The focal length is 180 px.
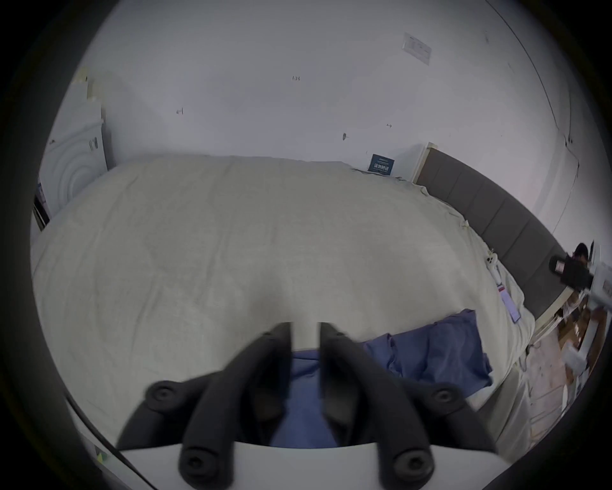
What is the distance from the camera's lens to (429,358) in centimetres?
21.5

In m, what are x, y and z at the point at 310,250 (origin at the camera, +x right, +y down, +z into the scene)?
(0.009, 0.010, 0.380)

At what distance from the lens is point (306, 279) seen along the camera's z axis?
0.32m

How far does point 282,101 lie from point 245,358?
1075 mm

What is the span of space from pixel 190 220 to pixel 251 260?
7.92 inches

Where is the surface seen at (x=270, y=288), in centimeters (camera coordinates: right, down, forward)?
(-6.0, 7.3, 29.5)

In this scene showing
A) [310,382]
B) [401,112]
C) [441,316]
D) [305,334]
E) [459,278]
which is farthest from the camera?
[401,112]

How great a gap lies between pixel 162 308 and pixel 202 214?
0.843 feet

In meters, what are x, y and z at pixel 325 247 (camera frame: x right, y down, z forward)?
(0.043, 0.004, 0.396)

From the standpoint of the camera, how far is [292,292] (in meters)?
0.30

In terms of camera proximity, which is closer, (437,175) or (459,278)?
(459,278)

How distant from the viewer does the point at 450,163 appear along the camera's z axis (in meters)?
0.76

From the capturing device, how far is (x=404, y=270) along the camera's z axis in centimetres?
39.0

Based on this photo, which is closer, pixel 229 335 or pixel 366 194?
pixel 229 335

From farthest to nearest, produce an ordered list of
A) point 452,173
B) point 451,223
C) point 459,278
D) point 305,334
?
1. point 452,173
2. point 451,223
3. point 459,278
4. point 305,334

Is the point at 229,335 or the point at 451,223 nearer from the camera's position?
the point at 229,335

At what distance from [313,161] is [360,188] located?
416 mm

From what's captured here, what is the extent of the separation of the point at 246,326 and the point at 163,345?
0.13 m

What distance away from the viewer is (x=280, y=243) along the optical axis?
377mm

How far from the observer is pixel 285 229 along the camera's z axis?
41.4 centimetres

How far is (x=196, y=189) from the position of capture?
48.4 cm

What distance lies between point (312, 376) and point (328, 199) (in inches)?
19.73

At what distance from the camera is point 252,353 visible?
0.07m
